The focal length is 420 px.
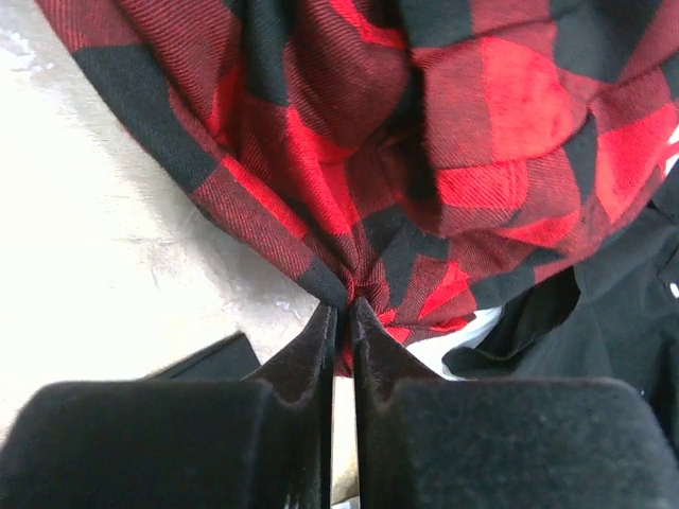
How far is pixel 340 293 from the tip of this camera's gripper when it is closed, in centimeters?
1.3

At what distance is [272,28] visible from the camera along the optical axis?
115 mm

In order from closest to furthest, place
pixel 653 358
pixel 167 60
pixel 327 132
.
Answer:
pixel 167 60 → pixel 327 132 → pixel 653 358

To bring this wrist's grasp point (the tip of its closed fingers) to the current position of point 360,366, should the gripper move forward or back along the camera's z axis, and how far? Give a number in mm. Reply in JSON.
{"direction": "back", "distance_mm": 60}

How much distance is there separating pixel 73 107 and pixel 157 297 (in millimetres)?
74

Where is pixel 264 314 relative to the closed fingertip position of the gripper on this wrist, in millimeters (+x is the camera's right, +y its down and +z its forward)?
(-37, 10, 46)

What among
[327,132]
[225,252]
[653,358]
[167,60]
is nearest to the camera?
[167,60]

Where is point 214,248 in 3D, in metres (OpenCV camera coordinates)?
(-0.055, -0.005, 0.173)

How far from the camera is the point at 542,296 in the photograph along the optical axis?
9.67 inches

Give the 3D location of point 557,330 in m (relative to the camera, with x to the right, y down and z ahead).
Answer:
(0.126, 0.042, 0.248)

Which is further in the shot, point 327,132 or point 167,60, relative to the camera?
point 327,132

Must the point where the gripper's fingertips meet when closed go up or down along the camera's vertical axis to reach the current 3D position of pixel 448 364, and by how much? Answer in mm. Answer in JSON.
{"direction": "down", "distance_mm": 50}

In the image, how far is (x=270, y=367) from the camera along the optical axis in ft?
0.278

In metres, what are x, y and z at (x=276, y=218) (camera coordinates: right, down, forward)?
(-0.023, -0.013, 0.134)

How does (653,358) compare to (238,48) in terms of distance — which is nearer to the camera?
(238,48)

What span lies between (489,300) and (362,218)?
0.085 metres

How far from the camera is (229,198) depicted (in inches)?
4.92

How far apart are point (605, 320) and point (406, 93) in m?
0.252

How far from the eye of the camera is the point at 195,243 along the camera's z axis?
16.8 cm

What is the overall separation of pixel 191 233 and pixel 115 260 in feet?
0.095

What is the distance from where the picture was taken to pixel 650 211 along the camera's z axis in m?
0.319

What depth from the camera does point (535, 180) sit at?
132mm

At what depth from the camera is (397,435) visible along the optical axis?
3.6 centimetres

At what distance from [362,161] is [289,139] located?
3.0cm

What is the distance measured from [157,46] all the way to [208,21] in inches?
0.59

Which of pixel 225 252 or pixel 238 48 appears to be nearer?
pixel 238 48

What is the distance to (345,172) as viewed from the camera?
5.67 inches
